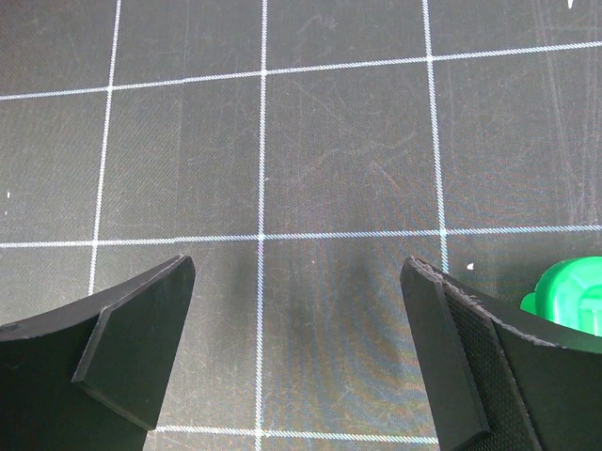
the surface at (501, 230) camera depth:
0.201 m
the surface at (275, 117) camera depth:
0.232 m
the surface at (469, 160) camera depth:
0.211 m
the surface at (387, 258) camera depth:
0.207 m
the surface at (441, 355) camera depth:
0.110 m
the surface at (97, 183) camera depth:
0.241 m
lens-to-surface at (380, 197) distance:
0.214 m
